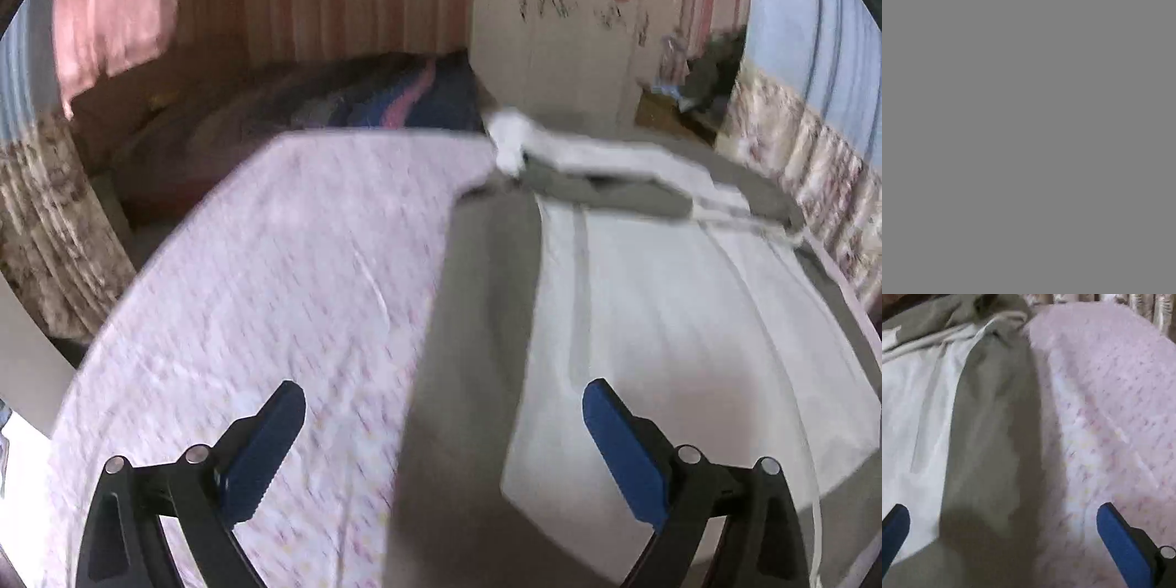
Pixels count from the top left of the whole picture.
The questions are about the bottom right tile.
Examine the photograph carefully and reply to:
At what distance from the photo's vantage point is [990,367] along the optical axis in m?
0.244

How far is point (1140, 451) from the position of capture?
6.29 inches

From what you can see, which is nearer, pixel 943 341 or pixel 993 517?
pixel 993 517

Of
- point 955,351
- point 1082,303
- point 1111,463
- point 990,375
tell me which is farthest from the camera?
point 1082,303

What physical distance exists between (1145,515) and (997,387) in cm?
17.0

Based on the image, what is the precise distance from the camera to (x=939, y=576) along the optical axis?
0.372 ft

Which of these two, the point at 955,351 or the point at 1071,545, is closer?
the point at 1071,545

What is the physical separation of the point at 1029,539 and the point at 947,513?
0.057 meters

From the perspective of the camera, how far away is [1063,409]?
0.648 ft

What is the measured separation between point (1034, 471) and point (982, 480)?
37mm

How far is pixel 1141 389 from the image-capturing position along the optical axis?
0.206 meters

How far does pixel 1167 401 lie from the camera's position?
19.1 centimetres

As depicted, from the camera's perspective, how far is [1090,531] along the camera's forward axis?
127 millimetres

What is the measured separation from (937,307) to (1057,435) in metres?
0.281

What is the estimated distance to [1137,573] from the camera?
2.67 inches

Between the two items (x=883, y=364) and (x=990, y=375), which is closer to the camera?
(x=990, y=375)

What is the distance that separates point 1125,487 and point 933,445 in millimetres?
155

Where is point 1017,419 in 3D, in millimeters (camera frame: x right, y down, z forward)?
(-10, -18, 192)

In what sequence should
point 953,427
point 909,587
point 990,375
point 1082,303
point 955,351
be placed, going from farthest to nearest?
1. point 1082,303
2. point 955,351
3. point 990,375
4. point 953,427
5. point 909,587

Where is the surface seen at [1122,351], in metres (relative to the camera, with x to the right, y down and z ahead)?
(0.120, -0.110, 0.256)

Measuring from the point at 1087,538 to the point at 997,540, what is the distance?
2.14 inches

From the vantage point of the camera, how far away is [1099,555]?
11.7 centimetres

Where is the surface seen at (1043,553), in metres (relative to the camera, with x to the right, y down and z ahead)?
(0.010, 0.065, 0.122)
